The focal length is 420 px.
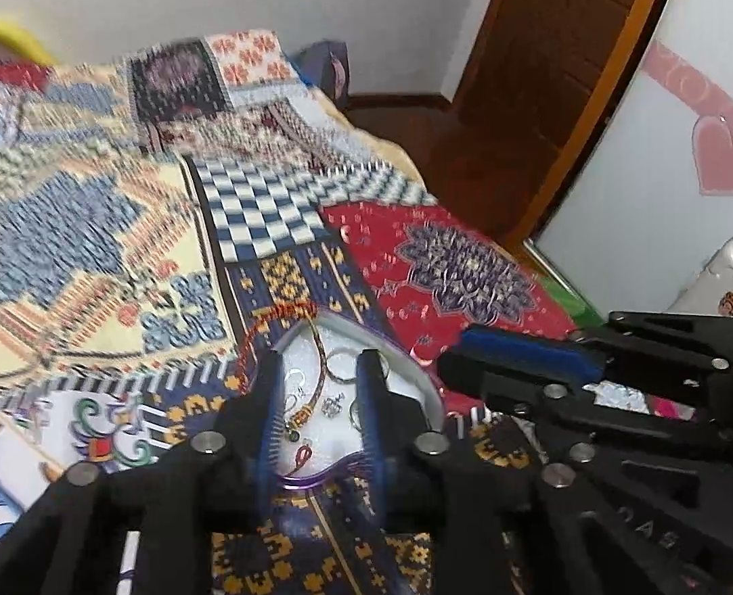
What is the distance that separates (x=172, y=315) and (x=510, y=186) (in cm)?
186.7

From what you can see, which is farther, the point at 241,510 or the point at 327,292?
the point at 327,292

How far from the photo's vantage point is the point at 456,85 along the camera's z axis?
1.983 m

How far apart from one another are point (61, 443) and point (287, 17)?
154.6cm

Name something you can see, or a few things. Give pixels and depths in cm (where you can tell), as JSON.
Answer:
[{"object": "red-and-gold cord bracelet", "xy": [301, 418]}, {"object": "patchwork cover", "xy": [50, 243], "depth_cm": 22.6}, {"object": "brown wooden door", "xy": [558, 26], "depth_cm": 139.5}, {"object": "red beaded bracelet", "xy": [281, 315]}]

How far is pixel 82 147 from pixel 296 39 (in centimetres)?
127.4

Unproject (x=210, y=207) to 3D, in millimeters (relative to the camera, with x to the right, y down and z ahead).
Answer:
(-117, -67, 292)

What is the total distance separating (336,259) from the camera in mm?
295

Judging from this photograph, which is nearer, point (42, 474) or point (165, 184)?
point (42, 474)

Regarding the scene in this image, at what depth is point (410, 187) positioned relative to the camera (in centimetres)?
44.4

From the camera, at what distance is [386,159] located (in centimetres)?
52.6

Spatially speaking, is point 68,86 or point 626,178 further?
point 626,178

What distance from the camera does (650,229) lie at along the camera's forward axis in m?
0.941

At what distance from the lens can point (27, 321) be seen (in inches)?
7.55

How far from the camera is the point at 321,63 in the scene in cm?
125.4

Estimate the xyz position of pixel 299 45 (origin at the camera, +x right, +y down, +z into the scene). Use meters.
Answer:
(-0.239, -0.962, 1.371)

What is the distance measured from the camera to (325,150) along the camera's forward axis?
19.47 inches

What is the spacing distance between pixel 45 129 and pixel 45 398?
376mm
